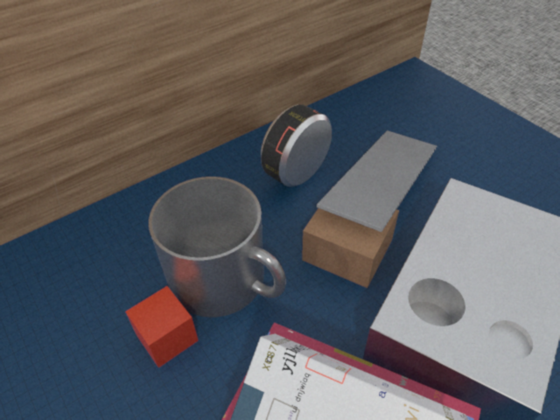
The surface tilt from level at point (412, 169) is 16 deg.
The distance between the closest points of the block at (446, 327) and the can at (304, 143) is 143 mm.
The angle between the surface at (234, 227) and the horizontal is 89 deg.
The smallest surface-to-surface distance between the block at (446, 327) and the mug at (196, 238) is 80 mm.
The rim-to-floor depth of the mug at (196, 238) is 78 mm.
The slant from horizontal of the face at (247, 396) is 34 deg.
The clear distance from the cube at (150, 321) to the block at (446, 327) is 139 mm.
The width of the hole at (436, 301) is 41 mm.
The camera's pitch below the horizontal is 47 deg.
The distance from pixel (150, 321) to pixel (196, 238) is 114 mm.
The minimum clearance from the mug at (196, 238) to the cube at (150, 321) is 5 mm.
